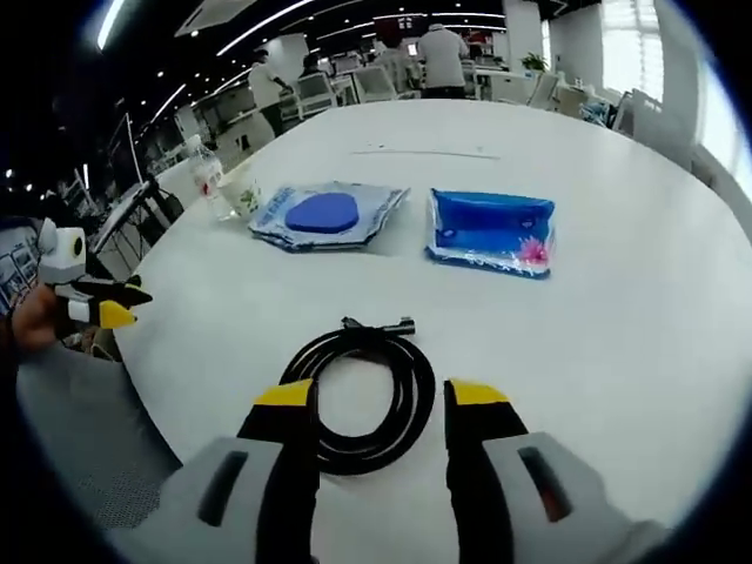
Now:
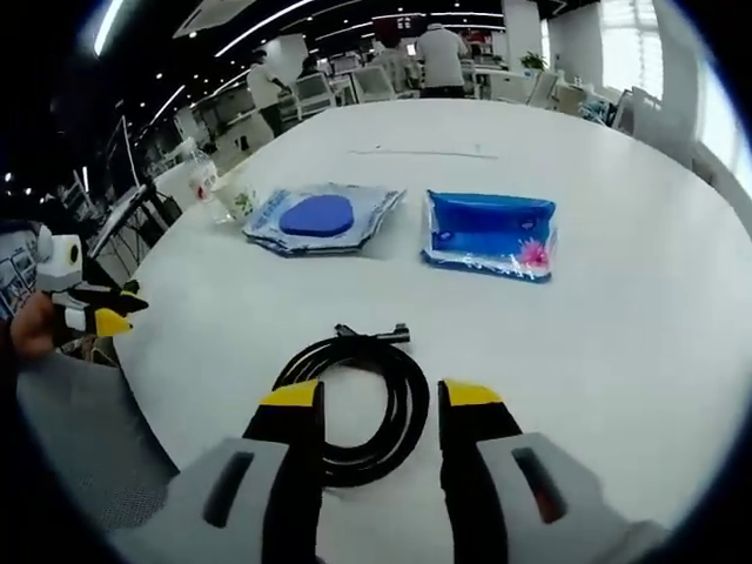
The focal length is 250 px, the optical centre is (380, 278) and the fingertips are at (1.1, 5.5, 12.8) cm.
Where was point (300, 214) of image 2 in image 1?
[305, 211]
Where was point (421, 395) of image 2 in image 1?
[427, 386]
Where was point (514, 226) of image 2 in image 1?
[514, 224]
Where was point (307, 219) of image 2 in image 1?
[312, 216]
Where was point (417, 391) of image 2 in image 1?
[423, 382]
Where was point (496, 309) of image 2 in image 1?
[497, 304]
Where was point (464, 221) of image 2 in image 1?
[467, 219]
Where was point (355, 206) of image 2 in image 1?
[360, 203]
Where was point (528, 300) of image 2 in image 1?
[527, 297]
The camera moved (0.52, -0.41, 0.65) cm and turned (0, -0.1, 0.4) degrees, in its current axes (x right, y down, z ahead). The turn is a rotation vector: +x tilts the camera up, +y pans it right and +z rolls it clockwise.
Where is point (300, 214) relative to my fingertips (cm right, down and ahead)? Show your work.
Same point in image 1: (305, 211)
Lens distortion: small
Corrected for the turn = (305, 211) rotated by (0, 0.1, -0.4) degrees = (305, 212)
Shift in x = 305 - 300 = 5 px, too small to triangulate
Estimated depth ≈ 30.9 cm
Right of the camera ≈ -10.5 cm
Down from the camera ≈ -8.4 cm
Offset = (right, down, depth) - fingertips = (-10.5, -8.4, 30.9) - (1.1, 5.5, 12.8) = (-11.6, -13.9, 18.1) cm
Between the fingers? no
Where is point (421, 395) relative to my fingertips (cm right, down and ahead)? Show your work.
Same point in image 1: (427, 386)
Lens distortion: too large to triangulate
Estimated depth ≈ 13.8 cm
Right of the camera ≈ 2.5 cm
Down from the camera ≈ 7.1 cm
Offset = (right, down, depth) - fingertips = (2.5, 7.1, 13.8) - (1.1, 5.5, 12.8) = (1.4, 1.6, 1.0) cm
Between the fingers? maybe
